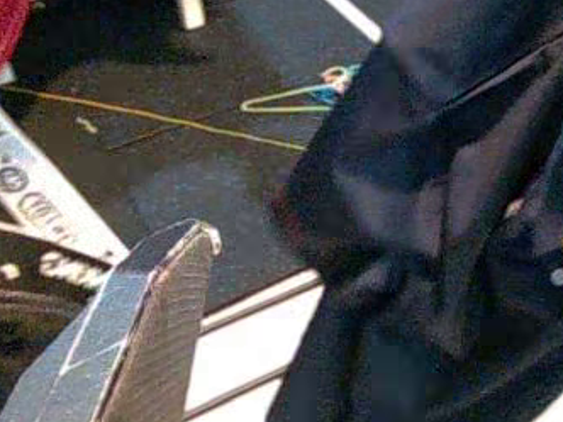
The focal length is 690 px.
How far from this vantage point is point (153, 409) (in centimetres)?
8.6

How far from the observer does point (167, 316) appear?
0.301 feet

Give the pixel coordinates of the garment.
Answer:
(541, 173)

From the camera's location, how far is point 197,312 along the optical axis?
0.344 feet

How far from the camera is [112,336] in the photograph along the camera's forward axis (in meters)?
0.083
